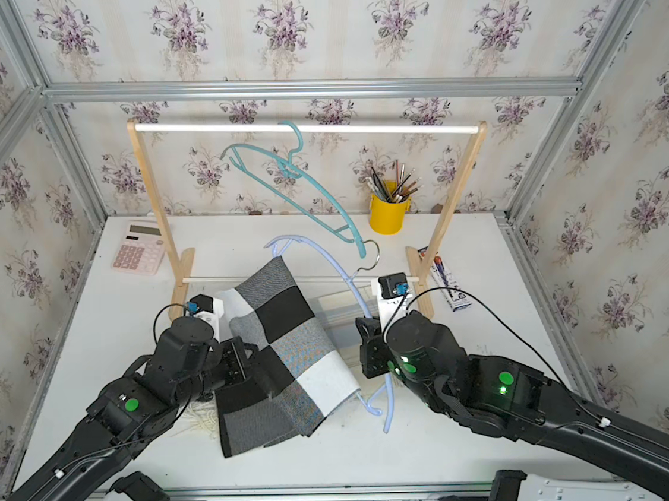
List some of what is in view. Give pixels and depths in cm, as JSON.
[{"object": "teal clothes hanger", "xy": [338, 232], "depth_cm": 81.9}, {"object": "pencils in cup", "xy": [404, 186], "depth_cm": 114.1}, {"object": "pink calculator", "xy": [139, 249], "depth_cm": 112.9}, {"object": "yellow pencil cup", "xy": [387, 218], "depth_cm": 116.7}]
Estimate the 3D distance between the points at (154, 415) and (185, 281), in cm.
57.7
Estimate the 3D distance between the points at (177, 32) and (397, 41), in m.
0.464
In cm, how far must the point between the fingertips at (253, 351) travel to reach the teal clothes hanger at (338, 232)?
26.8
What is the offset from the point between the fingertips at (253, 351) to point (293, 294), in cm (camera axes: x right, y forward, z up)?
6.9, 4.6, 9.4
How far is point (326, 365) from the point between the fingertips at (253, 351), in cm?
12.7
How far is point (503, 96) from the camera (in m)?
1.024
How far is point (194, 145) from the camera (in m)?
1.114
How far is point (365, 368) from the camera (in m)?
0.605
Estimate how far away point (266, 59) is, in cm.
95.4
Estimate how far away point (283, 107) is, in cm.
103.9
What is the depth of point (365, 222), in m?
1.227
